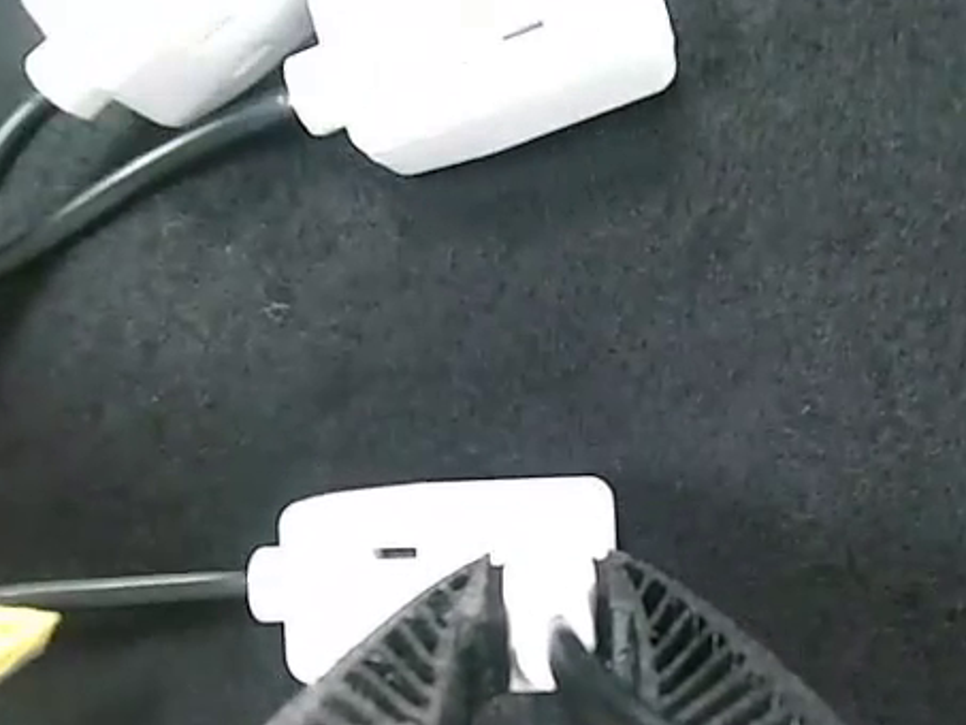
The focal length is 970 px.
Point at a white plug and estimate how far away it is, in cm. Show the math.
Location: (453, 60)
Edges: (286, 67), (674, 67)
Span in pixels = 674 - 286 = 388 px
Real span ~ 5.9 cm
Distance from the camera = focal length * real span / span in pixels = 970 * 5.9 / 388 = 14.8 cm
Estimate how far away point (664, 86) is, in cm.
15.2
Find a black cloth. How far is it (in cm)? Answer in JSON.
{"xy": [841, 299], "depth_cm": 15.5}
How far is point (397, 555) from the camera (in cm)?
13.1
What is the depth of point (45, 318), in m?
0.165
